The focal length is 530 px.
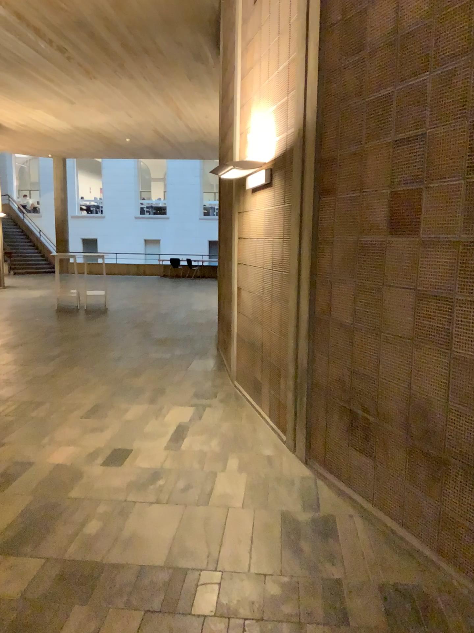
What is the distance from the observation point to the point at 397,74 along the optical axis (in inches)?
105

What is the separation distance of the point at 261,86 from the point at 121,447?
2.91 metres

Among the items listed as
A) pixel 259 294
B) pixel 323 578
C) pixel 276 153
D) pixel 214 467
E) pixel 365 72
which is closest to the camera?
pixel 323 578

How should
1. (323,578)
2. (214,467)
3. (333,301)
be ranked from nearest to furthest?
(323,578)
(333,301)
(214,467)

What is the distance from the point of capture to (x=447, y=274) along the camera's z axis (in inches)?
94.1

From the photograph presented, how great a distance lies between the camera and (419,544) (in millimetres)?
2594

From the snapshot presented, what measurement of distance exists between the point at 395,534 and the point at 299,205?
218cm

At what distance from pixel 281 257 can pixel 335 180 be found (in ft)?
3.14

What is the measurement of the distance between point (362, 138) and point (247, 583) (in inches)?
93.0

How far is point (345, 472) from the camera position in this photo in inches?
127

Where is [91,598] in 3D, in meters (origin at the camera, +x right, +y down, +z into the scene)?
(-0.63, 1.23, 2.28)

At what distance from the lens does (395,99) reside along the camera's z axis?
268 cm

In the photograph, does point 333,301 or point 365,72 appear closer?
point 365,72

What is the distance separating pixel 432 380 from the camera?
251 centimetres

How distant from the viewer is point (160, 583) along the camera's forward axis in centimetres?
239

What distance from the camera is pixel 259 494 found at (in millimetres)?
3240

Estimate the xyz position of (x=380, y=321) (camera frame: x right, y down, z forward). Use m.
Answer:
(0.77, 0.04, 2.86)

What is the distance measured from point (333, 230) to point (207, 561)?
2.00 meters

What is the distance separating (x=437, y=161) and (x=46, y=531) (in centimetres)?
269

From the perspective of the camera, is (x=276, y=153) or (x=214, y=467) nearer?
(x=214, y=467)

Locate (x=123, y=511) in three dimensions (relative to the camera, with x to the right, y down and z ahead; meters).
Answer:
(-0.65, 1.12, 2.99)

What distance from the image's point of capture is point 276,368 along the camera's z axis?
4.20 meters
